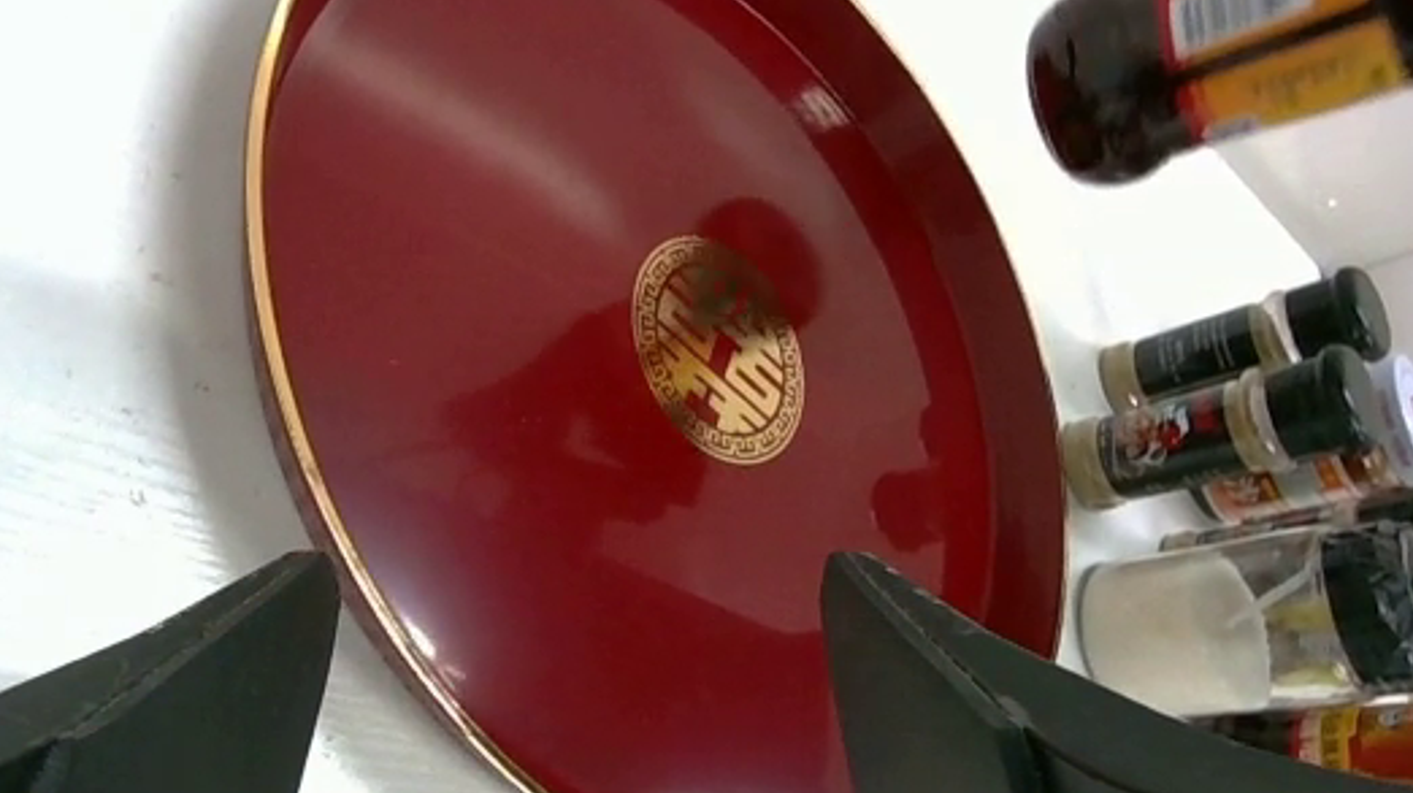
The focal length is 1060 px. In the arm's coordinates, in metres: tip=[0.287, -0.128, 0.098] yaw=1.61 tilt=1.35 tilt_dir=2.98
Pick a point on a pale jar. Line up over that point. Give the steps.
Pale jar: pixel (1181, 618)
Where the gripper would land: (371, 645)
Error right in the picture ≈ 0.315 m
Error up in the picture ≈ 0.050 m
Picture right, in the arm's axes = (cos(yaw), sin(yaw)) = (cos(1.61), sin(1.61)) = (-0.039, 0.999)
Picture up, in the arm's axes = (-sin(yaw), cos(yaw)) = (-0.999, -0.039)
Move = error right × picture right + error up × picture up = 0.315 × (-0.039, 0.999) + 0.050 × (-0.999, -0.039) = (-0.062, 0.313) m
New position = tip + move = (0.287, -0.128) + (-0.062, 0.313) = (0.225, 0.185) m
Distance to move = √((-0.062)² + 0.313²) = 0.319 m
Lined up to begin with (within 0.02 m)? 0.319 ≥ 0.02, so no
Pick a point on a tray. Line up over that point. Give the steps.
Tray: pixel (491, 198)
Where the gripper would land: (371, 645)
Error right in the picture ≈ 0.033 m
Error up in the picture ≈ 0.122 m
Picture right, in the arm's axes = (cos(yaw), sin(yaw)) = (cos(1.61), sin(1.61)) = (-0.039, 0.999)
Picture up, in the arm's axes = (-sin(yaw), cos(yaw)) = (-0.999, -0.039)
Move = error right × picture right + error up × picture up = 0.033 × (-0.039, 0.999) + 0.122 × (-0.999, -0.039) = (-0.123, 0.028) m
New position = tip + move = (0.287, -0.128) + (-0.123, 0.028) = (0.164, -0.100) m
Distance to move = √((-0.123)² + 0.028²) = 0.126 m
Lined up to begin with (within 0.02 m)? 0.126 ≥ 0.02, so no
